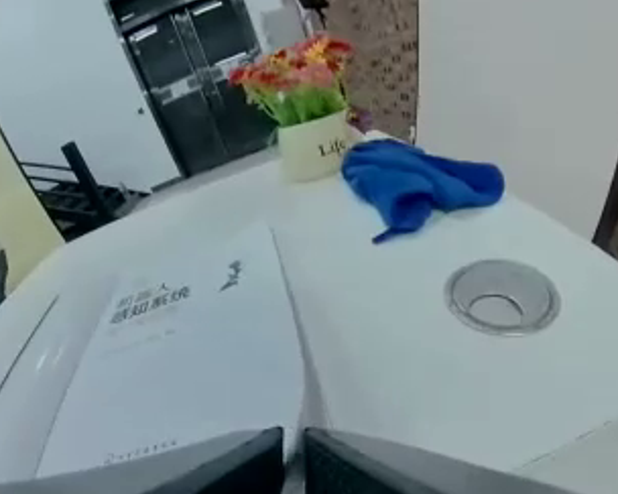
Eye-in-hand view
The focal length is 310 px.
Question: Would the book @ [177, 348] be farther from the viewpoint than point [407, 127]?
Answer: no

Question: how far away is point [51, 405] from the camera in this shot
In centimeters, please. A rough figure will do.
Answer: 18

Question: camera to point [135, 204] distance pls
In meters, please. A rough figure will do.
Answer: 4.65

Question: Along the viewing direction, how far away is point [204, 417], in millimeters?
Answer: 125

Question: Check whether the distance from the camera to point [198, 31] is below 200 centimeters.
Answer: no

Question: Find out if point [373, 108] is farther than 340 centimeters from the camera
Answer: no

